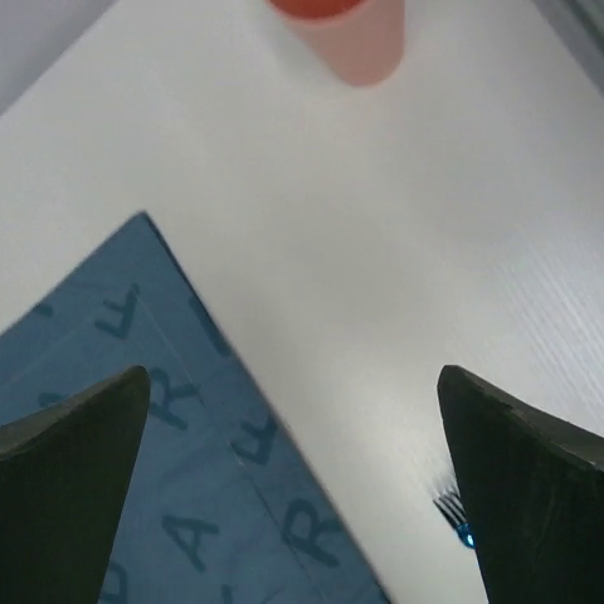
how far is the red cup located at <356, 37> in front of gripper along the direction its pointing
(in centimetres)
22.9
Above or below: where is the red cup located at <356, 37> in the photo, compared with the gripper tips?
above
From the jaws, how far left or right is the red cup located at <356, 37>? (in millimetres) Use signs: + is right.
36
